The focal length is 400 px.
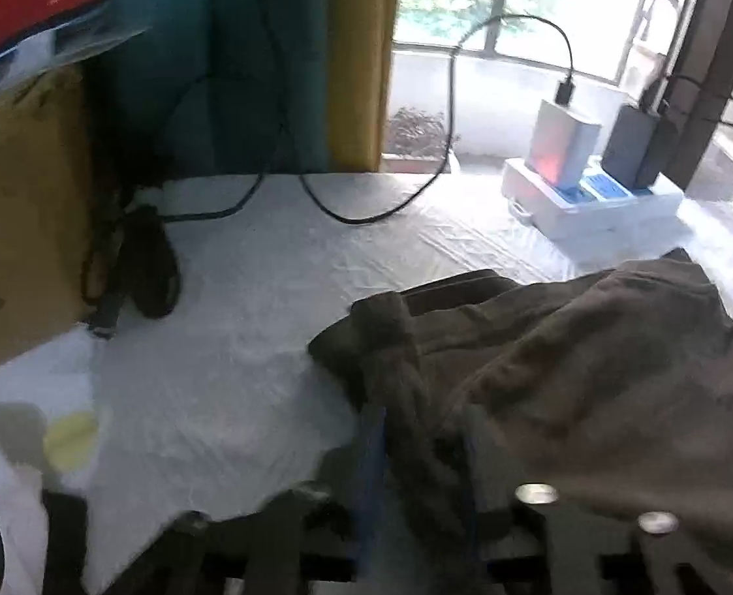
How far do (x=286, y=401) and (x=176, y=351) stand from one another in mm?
63

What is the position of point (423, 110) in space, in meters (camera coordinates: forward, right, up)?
(1.537, 0.217, 0.784)

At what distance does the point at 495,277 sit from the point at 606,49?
2.164 meters

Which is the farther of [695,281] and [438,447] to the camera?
[695,281]

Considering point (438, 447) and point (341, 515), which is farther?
point (438, 447)

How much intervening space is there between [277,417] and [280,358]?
30mm

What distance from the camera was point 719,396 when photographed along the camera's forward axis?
150mm

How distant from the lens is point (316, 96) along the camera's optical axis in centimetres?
24.0

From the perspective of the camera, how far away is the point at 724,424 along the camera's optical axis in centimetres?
13.9

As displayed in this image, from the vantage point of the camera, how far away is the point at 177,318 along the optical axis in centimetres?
19.4

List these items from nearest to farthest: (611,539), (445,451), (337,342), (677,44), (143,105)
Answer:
(611,539) → (445,451) → (337,342) → (143,105) → (677,44)

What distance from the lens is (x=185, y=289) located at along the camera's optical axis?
209 mm

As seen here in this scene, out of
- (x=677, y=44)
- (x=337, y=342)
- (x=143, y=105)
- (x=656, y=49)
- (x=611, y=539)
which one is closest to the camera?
(x=611, y=539)

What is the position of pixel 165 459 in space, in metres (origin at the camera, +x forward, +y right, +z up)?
(0.144, -0.087, -0.066)

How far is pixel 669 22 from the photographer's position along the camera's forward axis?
1252 mm

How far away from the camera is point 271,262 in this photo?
0.226 metres

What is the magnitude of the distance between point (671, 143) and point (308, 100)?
11.28 inches

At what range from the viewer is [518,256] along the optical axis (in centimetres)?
24.3

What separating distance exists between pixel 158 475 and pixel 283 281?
0.120 metres

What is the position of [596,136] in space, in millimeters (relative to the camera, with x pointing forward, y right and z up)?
(232, 158, 116)

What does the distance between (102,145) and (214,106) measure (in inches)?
3.32

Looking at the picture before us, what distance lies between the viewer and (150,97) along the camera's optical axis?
0.226 meters
